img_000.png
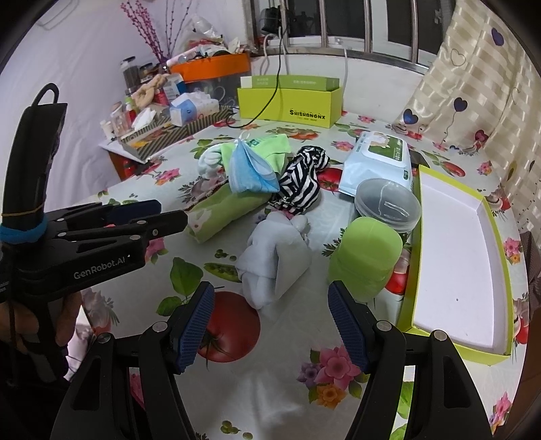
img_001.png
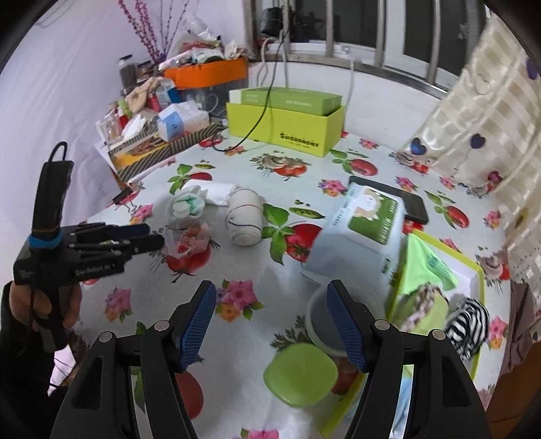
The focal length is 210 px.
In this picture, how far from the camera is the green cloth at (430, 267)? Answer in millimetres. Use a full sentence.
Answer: The camera is separated from the green cloth at (430, 267) by 205 millimeters.
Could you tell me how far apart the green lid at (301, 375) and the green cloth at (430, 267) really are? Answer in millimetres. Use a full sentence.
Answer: The green cloth at (430, 267) lies at a distance from the green lid at (301, 375) of about 207 millimeters.
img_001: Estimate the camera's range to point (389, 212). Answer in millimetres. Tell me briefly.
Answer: The z-distance from the camera to point (389, 212) is 218 millimeters.
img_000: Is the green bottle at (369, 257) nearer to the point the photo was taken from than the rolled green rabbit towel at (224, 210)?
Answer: Yes.
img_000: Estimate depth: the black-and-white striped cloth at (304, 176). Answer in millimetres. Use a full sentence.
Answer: The range from the camera to the black-and-white striped cloth at (304, 176) is 220 millimeters.
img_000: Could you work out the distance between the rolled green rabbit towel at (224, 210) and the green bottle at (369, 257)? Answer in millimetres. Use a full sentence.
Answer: The actual distance between the rolled green rabbit towel at (224, 210) and the green bottle at (369, 257) is close to 152 millimeters.
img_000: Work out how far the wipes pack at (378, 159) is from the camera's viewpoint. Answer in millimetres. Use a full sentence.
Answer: The wipes pack at (378, 159) is at a depth of 223 millimeters.
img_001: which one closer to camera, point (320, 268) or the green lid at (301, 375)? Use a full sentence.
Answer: From the camera's viewpoint, the closer of point (320, 268) and the green lid at (301, 375) is the green lid at (301, 375).
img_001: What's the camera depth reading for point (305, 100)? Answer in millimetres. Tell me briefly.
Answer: The range from the camera to point (305, 100) is 354 millimeters.
